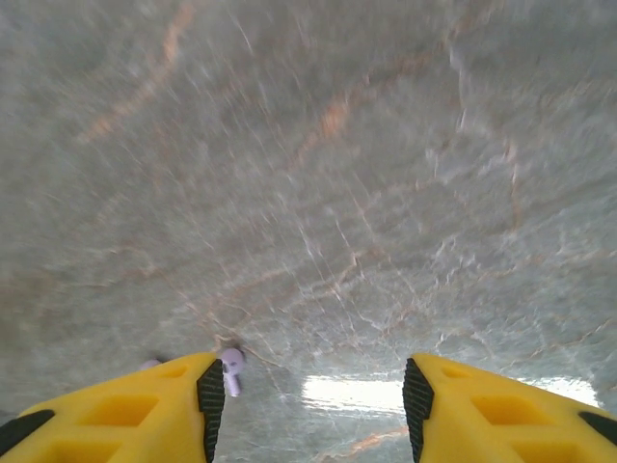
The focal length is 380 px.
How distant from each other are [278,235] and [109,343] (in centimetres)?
16.5

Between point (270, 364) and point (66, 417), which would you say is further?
point (270, 364)

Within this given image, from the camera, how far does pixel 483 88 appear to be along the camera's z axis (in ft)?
0.551

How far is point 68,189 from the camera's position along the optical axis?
0.887ft

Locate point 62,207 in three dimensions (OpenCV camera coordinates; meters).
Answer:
(-0.184, -0.015, 0.275)

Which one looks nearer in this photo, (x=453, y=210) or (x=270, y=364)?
(x=453, y=210)

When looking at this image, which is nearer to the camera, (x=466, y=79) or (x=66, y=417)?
(x=66, y=417)

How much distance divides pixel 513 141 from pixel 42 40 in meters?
0.307

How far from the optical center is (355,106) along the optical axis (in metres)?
0.189

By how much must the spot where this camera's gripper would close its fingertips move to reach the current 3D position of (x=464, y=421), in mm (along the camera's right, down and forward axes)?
(24, -4, -33)

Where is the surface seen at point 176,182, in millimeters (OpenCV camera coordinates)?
(-85, -28, 235)

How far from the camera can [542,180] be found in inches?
6.48

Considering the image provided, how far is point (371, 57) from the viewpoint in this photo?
0.602ft

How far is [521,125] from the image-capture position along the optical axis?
16.5cm

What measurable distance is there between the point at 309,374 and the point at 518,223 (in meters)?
0.138

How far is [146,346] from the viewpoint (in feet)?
0.863

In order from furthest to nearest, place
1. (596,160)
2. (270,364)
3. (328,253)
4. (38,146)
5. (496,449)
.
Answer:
(38,146), (270,364), (328,253), (596,160), (496,449)

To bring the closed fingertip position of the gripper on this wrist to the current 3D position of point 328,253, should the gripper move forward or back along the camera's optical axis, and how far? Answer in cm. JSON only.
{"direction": "forward", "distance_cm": 11.2}

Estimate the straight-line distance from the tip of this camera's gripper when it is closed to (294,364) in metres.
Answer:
0.136

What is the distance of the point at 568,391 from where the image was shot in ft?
0.564

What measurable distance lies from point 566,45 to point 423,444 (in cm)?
16.5

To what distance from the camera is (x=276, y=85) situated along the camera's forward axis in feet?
0.666

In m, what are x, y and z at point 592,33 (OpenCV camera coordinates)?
(0.114, -0.079, 0.152)

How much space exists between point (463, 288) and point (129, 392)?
155mm

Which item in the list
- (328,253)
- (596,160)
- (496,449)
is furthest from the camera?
(328,253)

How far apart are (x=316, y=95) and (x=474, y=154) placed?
0.275 feet

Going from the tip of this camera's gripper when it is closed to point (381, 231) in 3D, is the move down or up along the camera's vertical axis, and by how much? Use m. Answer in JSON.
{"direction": "up", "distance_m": 0.033}
